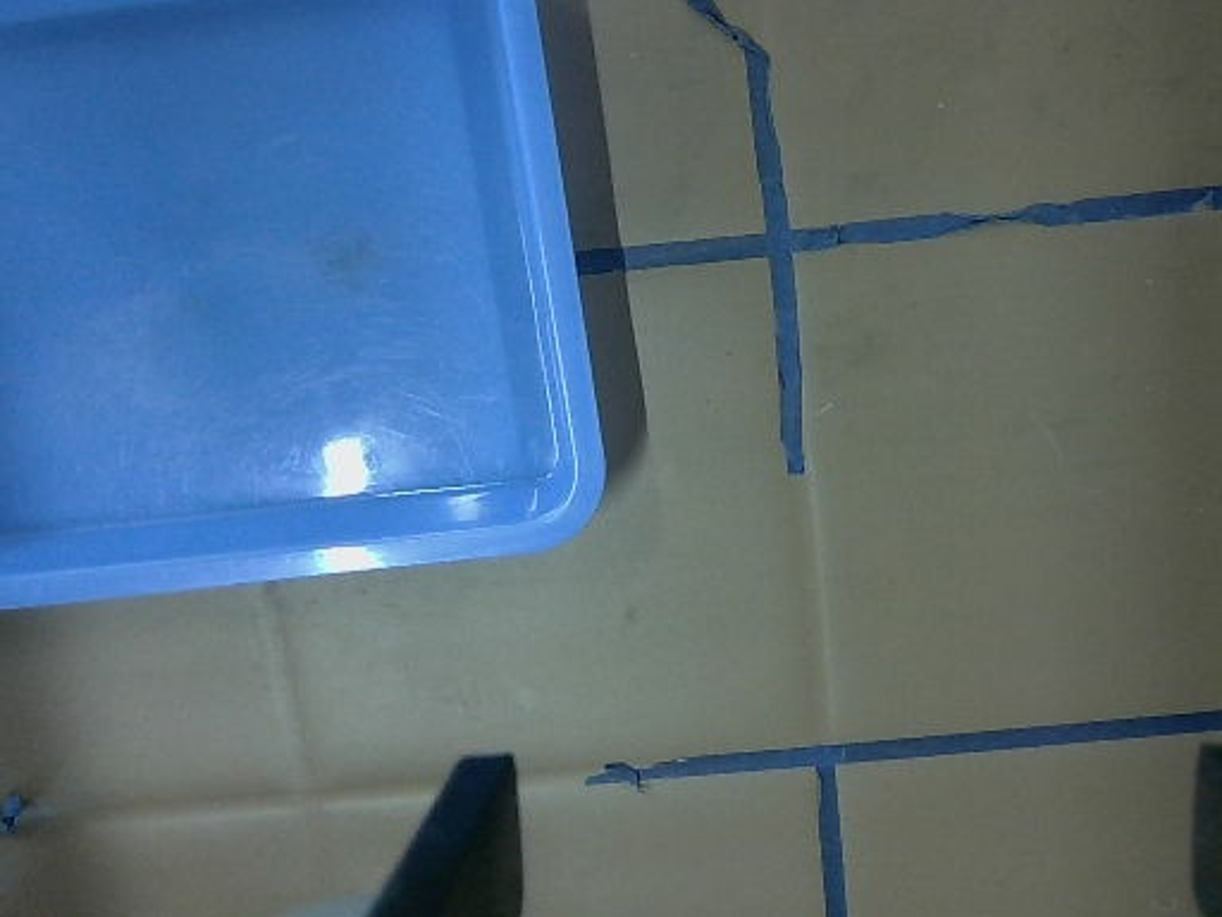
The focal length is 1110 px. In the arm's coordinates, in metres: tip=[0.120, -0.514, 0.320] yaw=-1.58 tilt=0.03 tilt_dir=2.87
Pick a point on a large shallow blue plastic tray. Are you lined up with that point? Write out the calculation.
Large shallow blue plastic tray: at (294, 352)
Spot straight below the gripper: (803, 404)
Gap right in the picture ≈ -0.218 m
Gap up in the picture ≈ 0.028 m
Picture right, in the arm's axes = (cos(yaw), sin(yaw)) = (cos(-1.58), sin(-1.58)) = (-0.009, -1.000)
Picture up, in the arm's axes = (-sin(yaw), cos(yaw)) = (1.000, -0.009)
Move = gap right × picture right + gap up × picture up = -0.218 × (-0.009, -1.000) + 0.028 × (1.000, -0.009) = (0.030, 0.218) m
Target = tip + move = (0.120, -0.514) + (0.030, 0.218) = (0.150, -0.296) m
Distance to move = √(0.030² + 0.218²) = 0.220 m
Lined up (within 0.02 m)? 0.220 ≥ 0.02, so no
